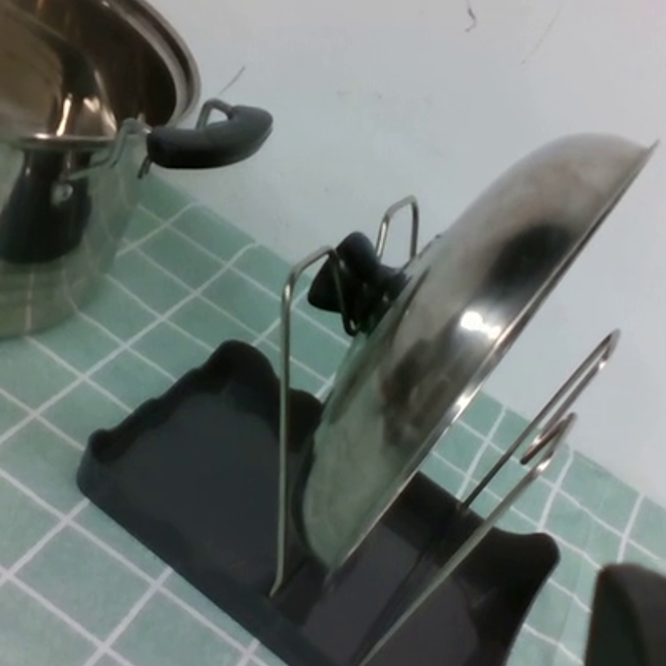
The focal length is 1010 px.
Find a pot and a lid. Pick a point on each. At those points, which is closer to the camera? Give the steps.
Pot: pixel (47, 109), depth ≈ 59.3 cm
Lid: pixel (477, 283), depth ≈ 32.4 cm
Compare the depths: 32.4 < 59.3
Answer: lid
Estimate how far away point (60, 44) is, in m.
0.580
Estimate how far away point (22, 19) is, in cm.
58.1
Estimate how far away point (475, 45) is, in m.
0.549
